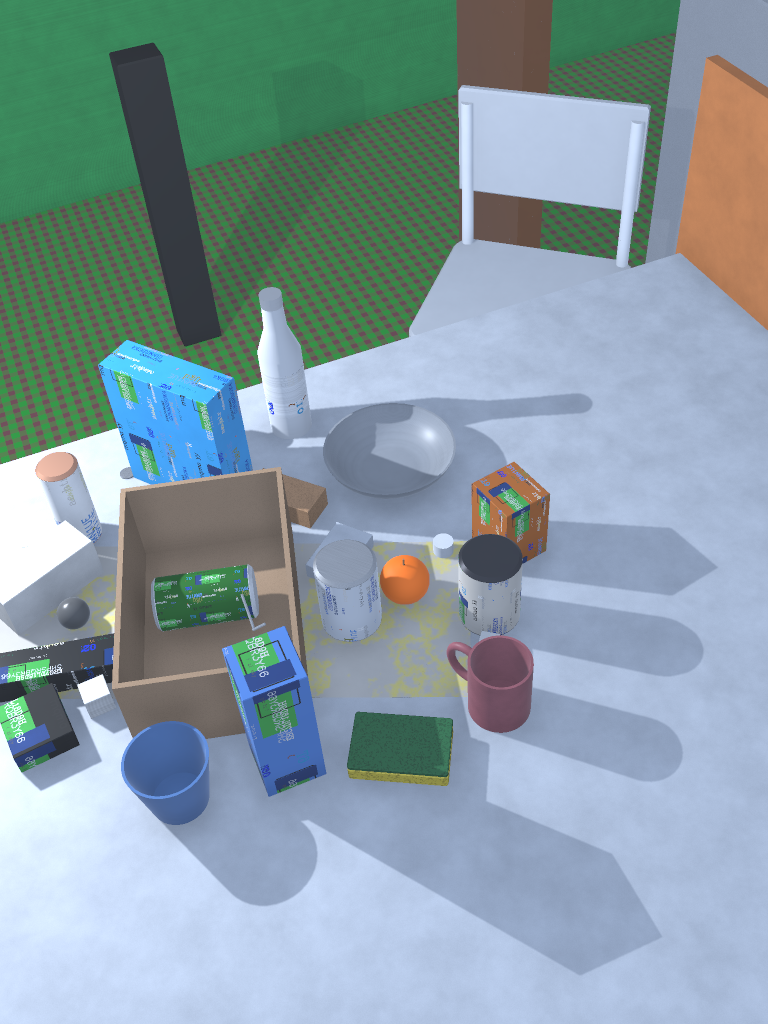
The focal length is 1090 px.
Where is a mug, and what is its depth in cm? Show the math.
Location: (496, 670)
Opposite edges: (487, 637), (502, 732)
Size in pixels = √((502 - 487)² + (732 - 637)²) = 96 px
Real size ≈ 10.9 cm
Distance from the camera = focal length × real size / size in pixels = 1090 × 10.9 / 96 = 123.8 cm
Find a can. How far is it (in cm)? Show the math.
Location: (204, 597)
Opposite edges: (152, 605), (256, 590)
Size in pixels = √((256 - 152)² + (605 - 590)²) = 105 px
Real size ≈ 12.4 cm
Distance from the camera = focal length × real size / size in pixels = 1090 × 12.4 / 105 = 128.7 cm
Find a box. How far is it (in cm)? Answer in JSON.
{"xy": [174, 416], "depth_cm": 138.0}
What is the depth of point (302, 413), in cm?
155.4
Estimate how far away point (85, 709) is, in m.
1.28
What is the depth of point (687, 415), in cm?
156.1
